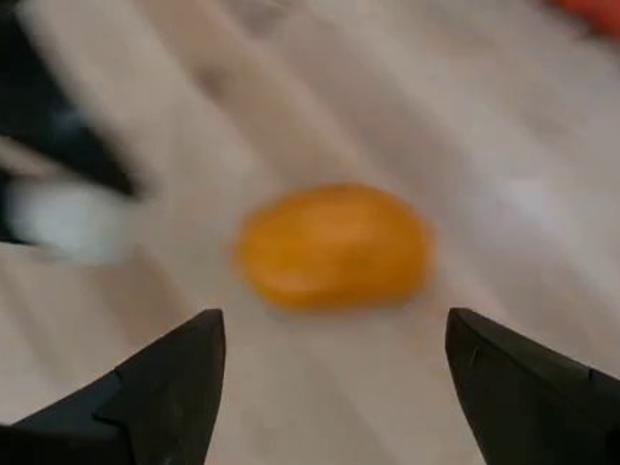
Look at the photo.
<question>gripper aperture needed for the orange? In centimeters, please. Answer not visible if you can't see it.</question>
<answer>5.4</answer>
